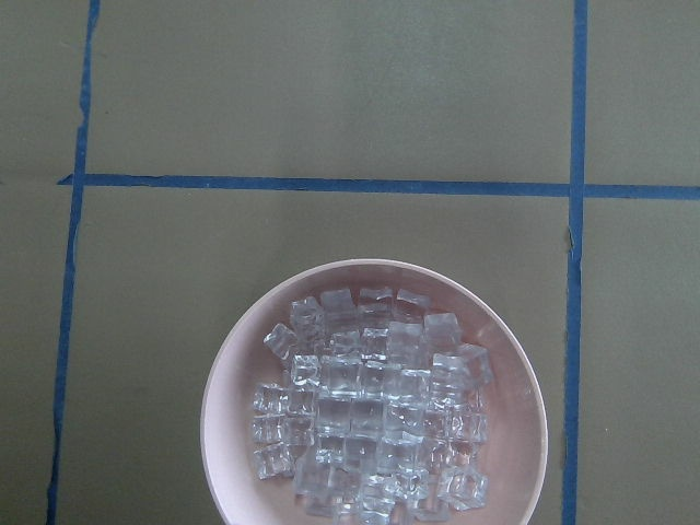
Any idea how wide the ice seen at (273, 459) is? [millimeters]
24 millimeters
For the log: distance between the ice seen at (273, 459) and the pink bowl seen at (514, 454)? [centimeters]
16.0 centimeters
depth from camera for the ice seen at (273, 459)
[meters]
0.349 meters
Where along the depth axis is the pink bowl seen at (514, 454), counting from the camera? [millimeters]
318 millimeters
